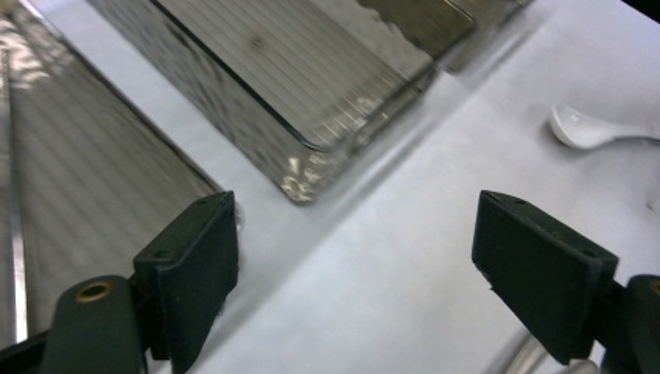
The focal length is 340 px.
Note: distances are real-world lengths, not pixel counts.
Input: Give me the direct distance from pixel x=50, y=281 to pixel x=576, y=74. Reply in plain English.
Output: Looks like 45.7 cm.
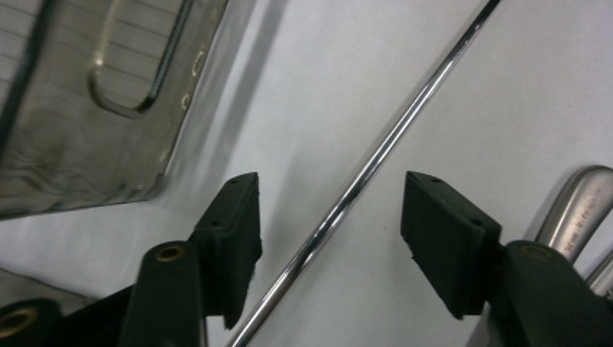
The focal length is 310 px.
Input: Give me the direct distance from pixel x=573, y=127 to the rod at x=362, y=177. Reply in plain English.
Output: Looks like 9.3 cm.
